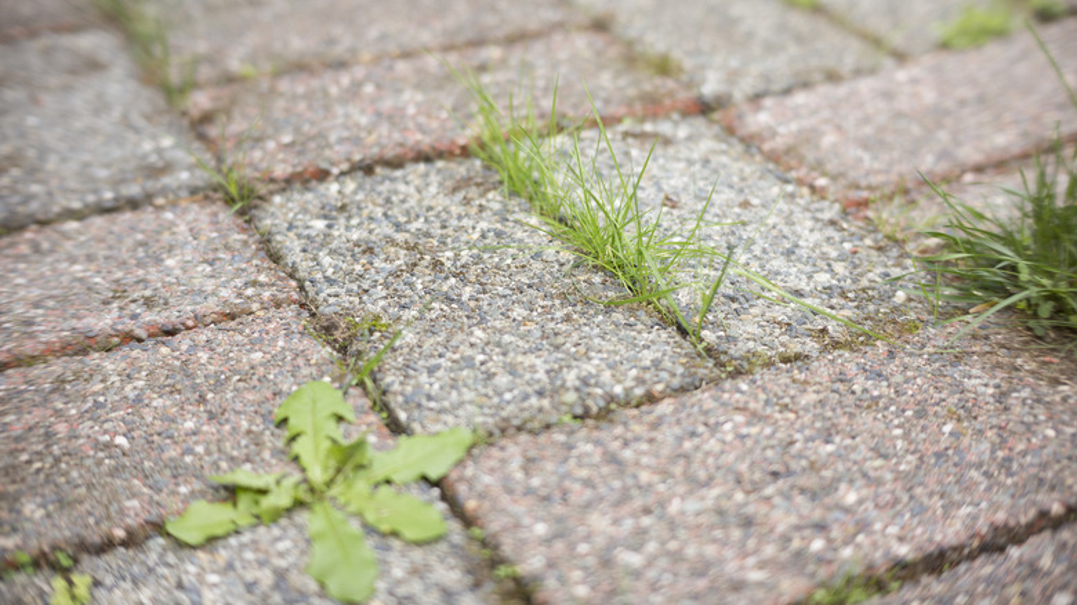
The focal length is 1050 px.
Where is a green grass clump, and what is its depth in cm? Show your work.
Position in the image: (608, 213)
Edge pixels: (450, 68), (881, 337)
Size in the image = √((881 − 450)² + (337 − 68)²) = 508 px
Actual size ≈ 16.3 cm
Distance from the camera = focal length × actual size ÷ size in the image = 1050 × 16.3 ÷ 508 = 33.7 cm
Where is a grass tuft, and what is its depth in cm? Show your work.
Position in the image: (1014, 246)
Edge pixels: (956, 337), (1074, 97)
Size in the image = √((1074 − 956)² + (337 − 97)²) = 267 px
Actual size ≈ 8.2 cm
Distance from the camera = focal length × actual size ÷ size in the image = 1050 × 8.2 ÷ 267 = 32.2 cm
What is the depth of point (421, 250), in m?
0.337
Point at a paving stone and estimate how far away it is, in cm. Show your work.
Position in the image: (417, 102)
Edge pixels: (206, 131), (674, 82)
Size in the image = √((674 − 206)² + (131 − 82)²) = 471 px
Actual size ≈ 18.5 cm
Distance from the camera = focal length × actual size ÷ size in the image = 1050 × 18.5 ÷ 471 = 41.2 cm
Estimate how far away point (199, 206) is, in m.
0.363
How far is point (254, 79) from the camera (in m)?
0.430
